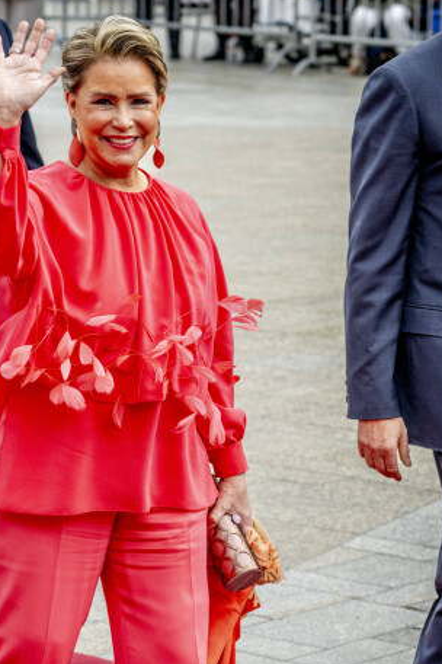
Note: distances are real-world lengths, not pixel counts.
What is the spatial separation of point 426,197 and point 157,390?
828 mm

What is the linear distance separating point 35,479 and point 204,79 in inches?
657

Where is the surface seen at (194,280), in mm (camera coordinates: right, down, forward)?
(-52, -99, 3725)

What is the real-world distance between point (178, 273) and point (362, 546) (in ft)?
9.41

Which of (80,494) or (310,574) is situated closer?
(80,494)

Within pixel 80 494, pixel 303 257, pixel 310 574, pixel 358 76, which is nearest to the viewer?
pixel 80 494

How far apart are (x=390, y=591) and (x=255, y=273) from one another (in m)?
4.75

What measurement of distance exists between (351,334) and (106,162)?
2.42ft

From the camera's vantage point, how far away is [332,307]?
9908 millimetres

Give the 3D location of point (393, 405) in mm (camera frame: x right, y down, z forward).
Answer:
(364, 155, 4067)

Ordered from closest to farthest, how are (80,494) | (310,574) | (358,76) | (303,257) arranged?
1. (80,494)
2. (310,574)
3. (303,257)
4. (358,76)

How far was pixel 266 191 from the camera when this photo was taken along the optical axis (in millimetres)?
13221

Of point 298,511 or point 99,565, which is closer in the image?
point 99,565

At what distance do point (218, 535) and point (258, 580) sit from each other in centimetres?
12

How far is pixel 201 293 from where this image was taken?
12.3 ft

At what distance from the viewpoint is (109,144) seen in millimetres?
3625

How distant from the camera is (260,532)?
391cm

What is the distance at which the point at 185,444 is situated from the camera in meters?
3.68

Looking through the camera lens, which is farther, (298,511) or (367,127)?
(298,511)

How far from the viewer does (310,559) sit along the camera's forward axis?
625 cm

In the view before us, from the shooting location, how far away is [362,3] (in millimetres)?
19563

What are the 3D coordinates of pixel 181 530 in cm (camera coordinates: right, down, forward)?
(-8, 38, 366)

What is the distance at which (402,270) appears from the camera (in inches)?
160
